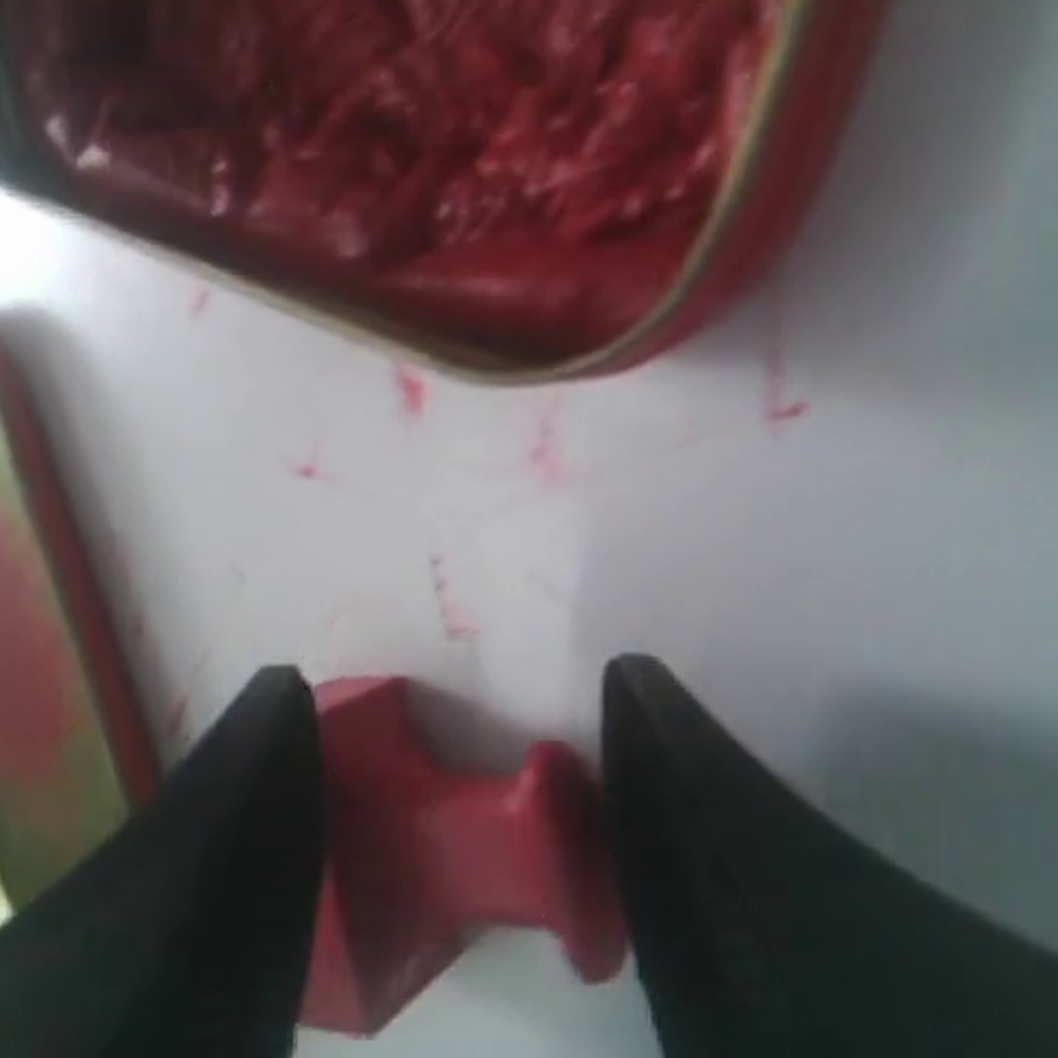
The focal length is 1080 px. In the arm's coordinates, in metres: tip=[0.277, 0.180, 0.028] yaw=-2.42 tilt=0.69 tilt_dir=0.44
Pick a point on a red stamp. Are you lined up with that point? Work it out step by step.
Red stamp: pixel (448, 860)
Where the gripper would land, going straight down: (467, 773)
Offset right in the image ≈ 0.000 m
Offset up in the image ≈ -0.009 m
Image right, in the arm's axes = (cos(yaw), sin(yaw)) = (cos(-2.42), sin(-2.42)) = (-0.751, -0.661)
Image up, in the arm's axes = (-sin(yaw), cos(yaw)) = (0.661, -0.751)
Move = offset right × image right + offset up × image up = 0.000 × (-0.751, -0.661) + (-0.009) × (0.661, -0.751) = (-0.006, 0.007) m
Target = tip + move = (0.277, 0.180) + (-0.006, 0.007) = (0.271, 0.187) m
Distance to move = √((-0.006)² + 0.007²) = 0.009 m
Lined up (within 0.02 m)? 0.009 < 0.02, so yes
